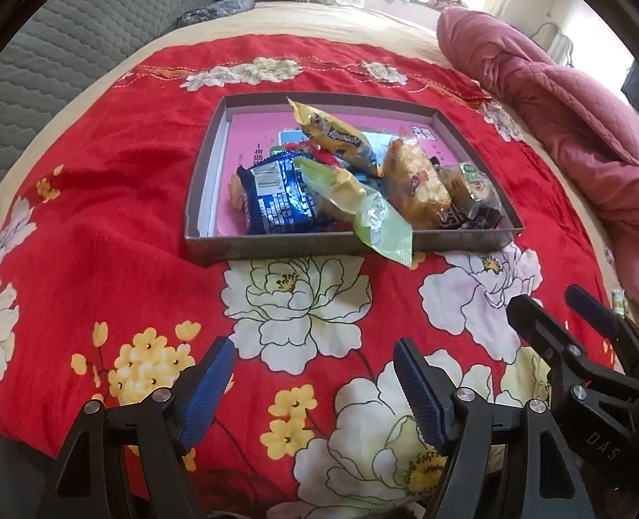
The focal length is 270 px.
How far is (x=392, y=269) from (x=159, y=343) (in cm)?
17.5

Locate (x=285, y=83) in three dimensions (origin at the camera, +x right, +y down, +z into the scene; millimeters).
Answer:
(-51, -273, 344)

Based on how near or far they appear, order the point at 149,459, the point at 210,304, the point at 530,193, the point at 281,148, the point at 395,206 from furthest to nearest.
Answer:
the point at 530,193
the point at 281,148
the point at 395,206
the point at 210,304
the point at 149,459

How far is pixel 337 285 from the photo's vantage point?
0.190 metres

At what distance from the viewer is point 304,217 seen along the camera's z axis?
0.188 m

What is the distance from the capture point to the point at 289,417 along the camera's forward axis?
0.134 metres

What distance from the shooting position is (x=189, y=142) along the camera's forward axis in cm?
24.4

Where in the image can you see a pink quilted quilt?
(572,117)

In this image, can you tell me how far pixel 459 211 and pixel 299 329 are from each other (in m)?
0.158

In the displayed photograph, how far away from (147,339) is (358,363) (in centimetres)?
13.9

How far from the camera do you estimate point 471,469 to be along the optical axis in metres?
0.040

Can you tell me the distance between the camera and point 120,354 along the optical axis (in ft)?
0.422

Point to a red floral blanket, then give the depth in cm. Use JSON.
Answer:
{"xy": [107, 199], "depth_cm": 21.1}

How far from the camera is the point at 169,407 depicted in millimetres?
63

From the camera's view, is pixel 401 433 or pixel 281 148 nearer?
pixel 401 433

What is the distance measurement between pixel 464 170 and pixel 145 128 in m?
0.353

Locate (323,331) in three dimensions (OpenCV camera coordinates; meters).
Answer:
(0.002, 0.047, 0.171)

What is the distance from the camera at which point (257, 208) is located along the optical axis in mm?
179

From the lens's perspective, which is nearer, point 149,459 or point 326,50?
point 149,459
